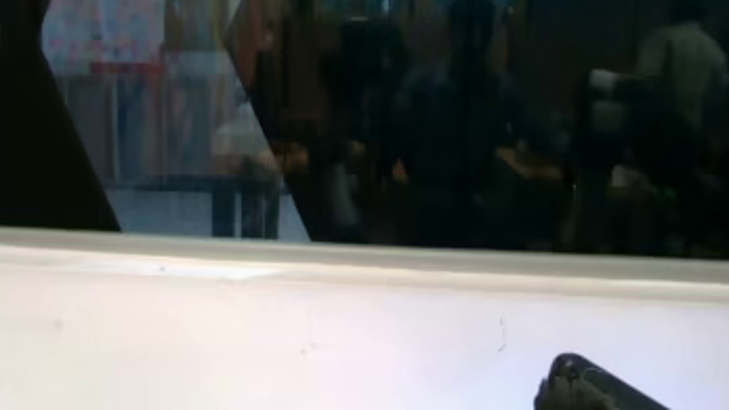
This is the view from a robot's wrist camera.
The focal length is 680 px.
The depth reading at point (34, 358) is 714 millimetres.
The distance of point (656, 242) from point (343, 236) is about 310 millimetres.
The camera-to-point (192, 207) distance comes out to 720 millimetres.
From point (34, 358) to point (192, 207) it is 241 millimetres.
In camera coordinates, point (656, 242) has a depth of 735 millimetres.
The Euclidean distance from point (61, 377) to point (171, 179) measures 249 millimetres.
